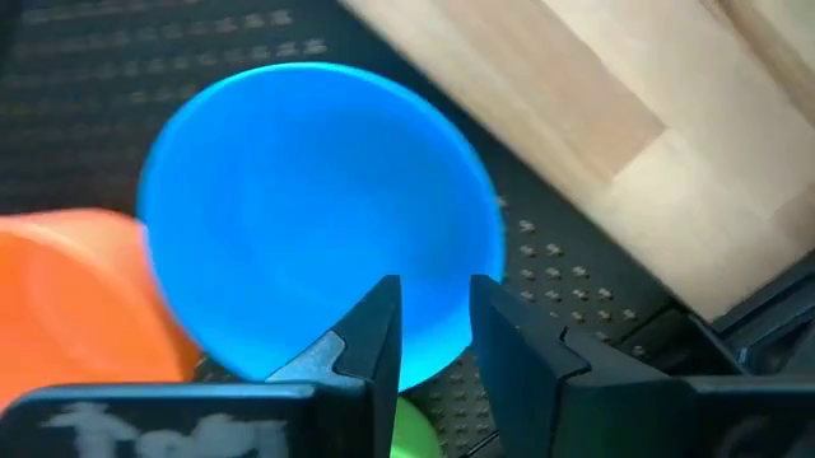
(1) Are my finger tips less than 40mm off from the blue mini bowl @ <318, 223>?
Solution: no
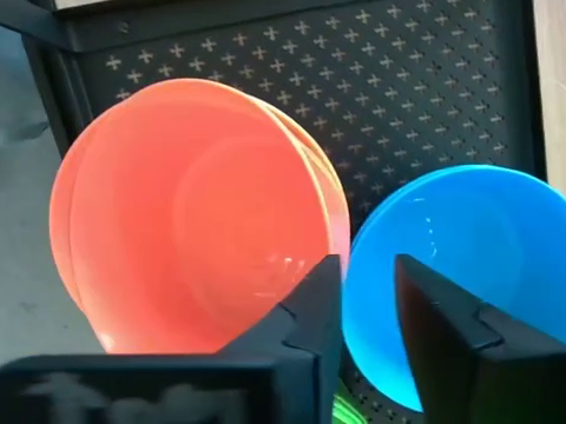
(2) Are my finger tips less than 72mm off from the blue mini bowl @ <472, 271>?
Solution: no
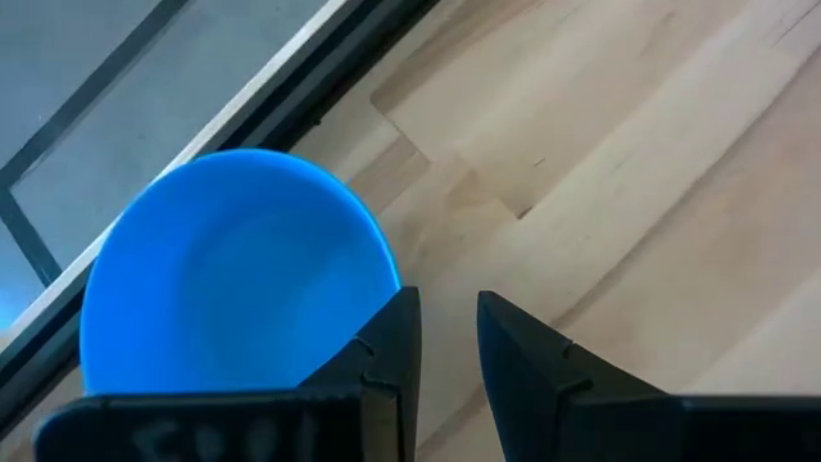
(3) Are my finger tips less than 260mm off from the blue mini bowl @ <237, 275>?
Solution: yes
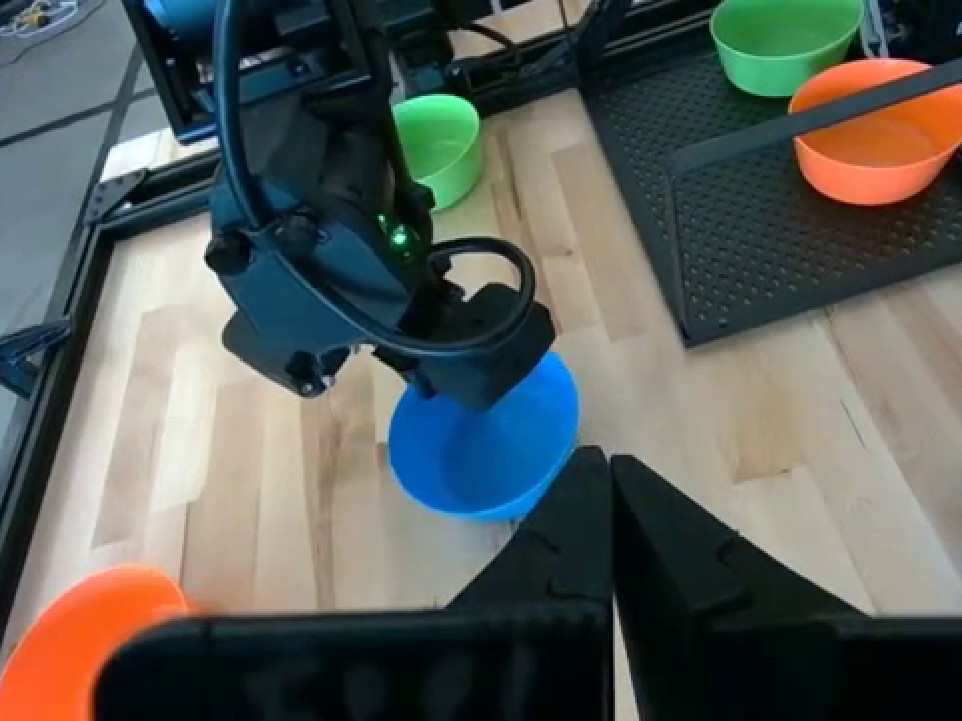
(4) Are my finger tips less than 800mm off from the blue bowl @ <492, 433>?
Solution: yes
